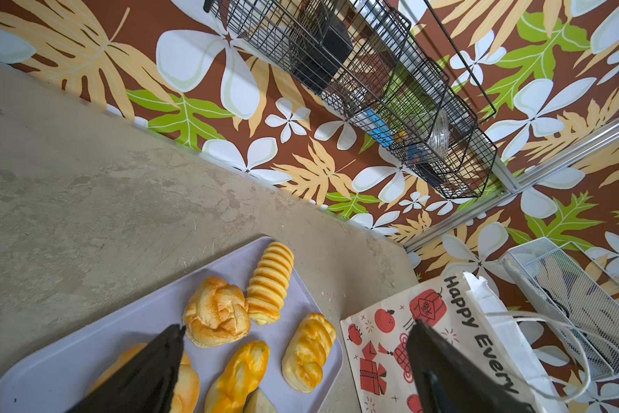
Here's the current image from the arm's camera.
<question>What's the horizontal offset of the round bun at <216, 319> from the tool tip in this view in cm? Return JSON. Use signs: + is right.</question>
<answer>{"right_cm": -11.0}</answer>
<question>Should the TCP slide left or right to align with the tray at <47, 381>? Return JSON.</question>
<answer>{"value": "left"}</answer>
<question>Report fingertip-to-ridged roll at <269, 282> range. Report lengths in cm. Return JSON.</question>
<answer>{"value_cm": 31.0}</answer>
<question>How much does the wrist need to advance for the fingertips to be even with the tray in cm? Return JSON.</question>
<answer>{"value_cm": 6.4}</answer>
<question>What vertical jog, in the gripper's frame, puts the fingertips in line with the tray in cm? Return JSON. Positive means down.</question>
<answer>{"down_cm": 15.1}</answer>
